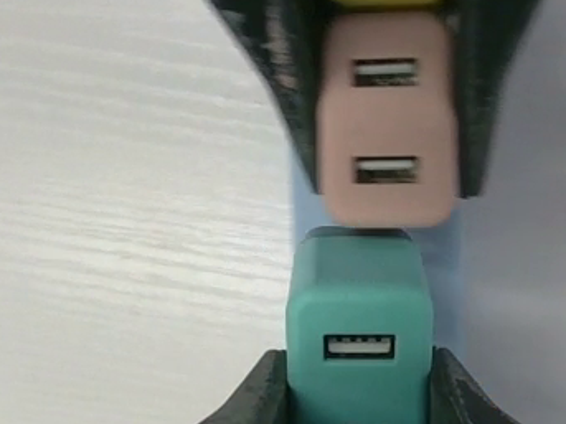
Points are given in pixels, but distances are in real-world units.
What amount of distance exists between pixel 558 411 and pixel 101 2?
0.183 metres

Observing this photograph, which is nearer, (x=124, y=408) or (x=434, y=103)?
(x=434, y=103)

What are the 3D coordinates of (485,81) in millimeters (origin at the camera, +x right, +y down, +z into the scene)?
(36, -23, 124)

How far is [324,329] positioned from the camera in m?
0.124

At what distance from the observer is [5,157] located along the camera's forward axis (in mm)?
233

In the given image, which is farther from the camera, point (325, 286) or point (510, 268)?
point (510, 268)

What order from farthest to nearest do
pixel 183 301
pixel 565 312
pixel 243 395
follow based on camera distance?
pixel 183 301, pixel 565 312, pixel 243 395

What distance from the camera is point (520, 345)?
205mm

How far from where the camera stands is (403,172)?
13.5cm

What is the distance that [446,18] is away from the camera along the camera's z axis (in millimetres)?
134

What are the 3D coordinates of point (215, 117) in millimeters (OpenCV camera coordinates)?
(-19, -27, 218)

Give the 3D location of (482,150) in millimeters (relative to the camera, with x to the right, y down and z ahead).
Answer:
(40, -12, 140)

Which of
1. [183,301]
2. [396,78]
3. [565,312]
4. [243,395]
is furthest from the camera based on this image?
[183,301]

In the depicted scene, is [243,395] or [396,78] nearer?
[243,395]

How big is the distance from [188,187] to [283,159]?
30mm

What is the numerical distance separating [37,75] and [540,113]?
0.489ft

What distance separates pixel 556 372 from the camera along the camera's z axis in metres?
0.204

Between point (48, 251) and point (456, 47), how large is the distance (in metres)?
0.156

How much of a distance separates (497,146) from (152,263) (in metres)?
0.110

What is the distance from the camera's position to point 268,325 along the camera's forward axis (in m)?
0.221

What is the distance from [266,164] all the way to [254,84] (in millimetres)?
23

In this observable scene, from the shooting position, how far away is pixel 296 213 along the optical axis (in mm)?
212

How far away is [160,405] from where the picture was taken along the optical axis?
23.0 centimetres
